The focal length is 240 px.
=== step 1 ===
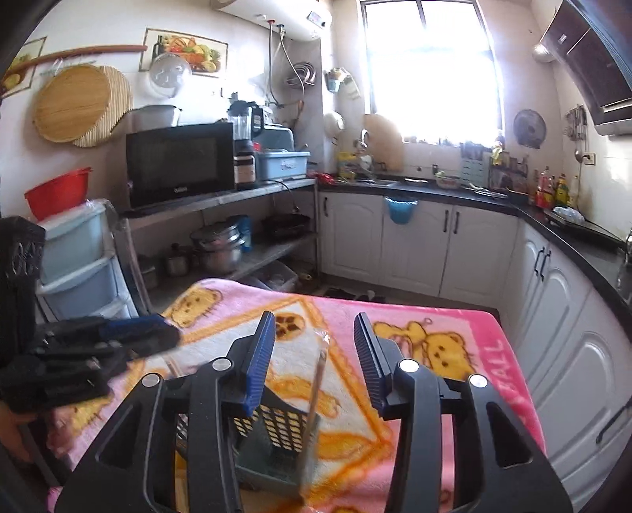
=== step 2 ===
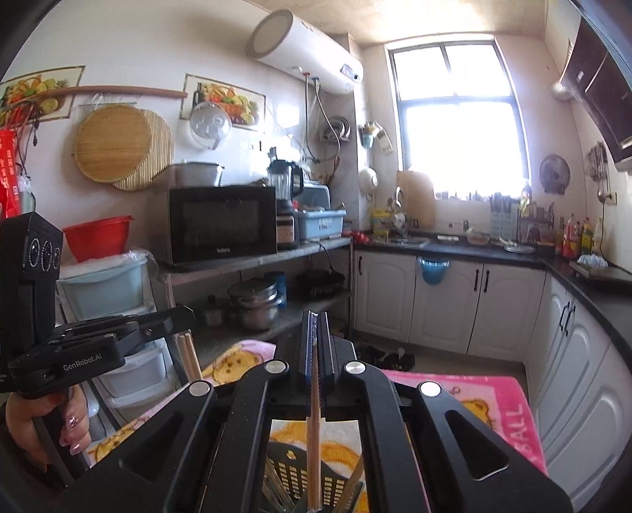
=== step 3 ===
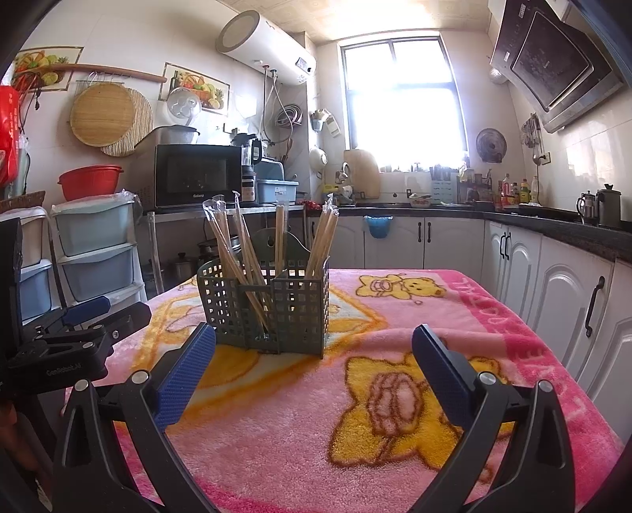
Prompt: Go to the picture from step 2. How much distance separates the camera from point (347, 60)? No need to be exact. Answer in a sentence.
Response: It's 52 in away.

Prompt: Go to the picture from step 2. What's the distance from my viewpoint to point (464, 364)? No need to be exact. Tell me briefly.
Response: Around 49 in.

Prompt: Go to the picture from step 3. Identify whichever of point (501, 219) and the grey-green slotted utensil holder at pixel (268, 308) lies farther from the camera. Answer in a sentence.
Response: Point (501, 219) is the farther one.

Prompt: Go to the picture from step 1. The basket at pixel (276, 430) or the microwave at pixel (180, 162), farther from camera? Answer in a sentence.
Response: The microwave sits farther back.

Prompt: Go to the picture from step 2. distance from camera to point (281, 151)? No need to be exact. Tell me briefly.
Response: Around 59 in.

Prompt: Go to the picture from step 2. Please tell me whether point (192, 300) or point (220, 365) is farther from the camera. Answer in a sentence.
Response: Point (192, 300) lies farther out.

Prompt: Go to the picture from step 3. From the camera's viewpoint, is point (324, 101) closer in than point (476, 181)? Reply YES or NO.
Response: NO

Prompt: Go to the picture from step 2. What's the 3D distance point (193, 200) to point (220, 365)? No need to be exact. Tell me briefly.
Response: Estimated: 21 in.

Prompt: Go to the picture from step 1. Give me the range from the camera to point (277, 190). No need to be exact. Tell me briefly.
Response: 46 in, roughly.

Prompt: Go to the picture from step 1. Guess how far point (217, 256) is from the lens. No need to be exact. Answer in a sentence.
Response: The depth is 38 in.

